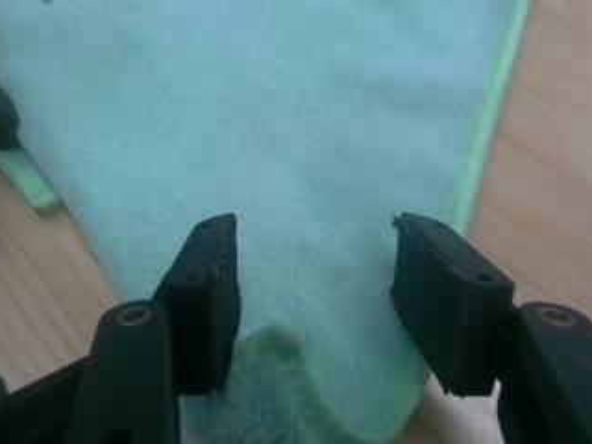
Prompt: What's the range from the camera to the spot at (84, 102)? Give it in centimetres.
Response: 14 centimetres.

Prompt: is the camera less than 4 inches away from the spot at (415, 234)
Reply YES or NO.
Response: YES.

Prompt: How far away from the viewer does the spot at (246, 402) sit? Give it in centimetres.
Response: 9 centimetres.

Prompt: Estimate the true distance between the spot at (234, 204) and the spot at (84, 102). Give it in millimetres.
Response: 76 millimetres.

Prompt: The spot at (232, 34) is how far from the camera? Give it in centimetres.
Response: 16 centimetres.

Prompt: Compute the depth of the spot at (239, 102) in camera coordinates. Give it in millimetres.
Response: 138 millimetres.

